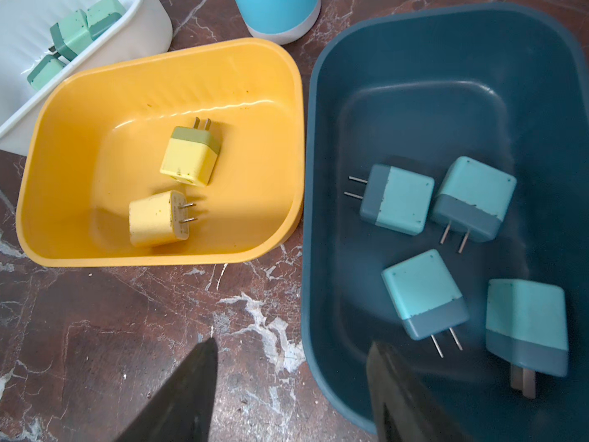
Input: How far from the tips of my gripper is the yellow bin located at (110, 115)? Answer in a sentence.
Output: The straight-line distance between the gripper tips and the yellow bin located at (110, 115) is 0.306 m.
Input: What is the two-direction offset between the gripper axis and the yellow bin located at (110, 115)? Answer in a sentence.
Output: Move the gripper 0.193 m to the left and 0.025 m up.
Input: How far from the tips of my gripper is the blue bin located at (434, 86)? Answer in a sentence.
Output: The straight-line distance between the gripper tips and the blue bin located at (434, 86) is 0.237 m.
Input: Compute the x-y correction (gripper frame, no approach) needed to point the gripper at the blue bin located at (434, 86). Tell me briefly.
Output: Go 0.123 m to the right and 0.058 m up.
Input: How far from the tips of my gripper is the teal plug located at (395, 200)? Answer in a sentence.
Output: The straight-line distance between the gripper tips and the teal plug located at (395, 200) is 0.142 m.
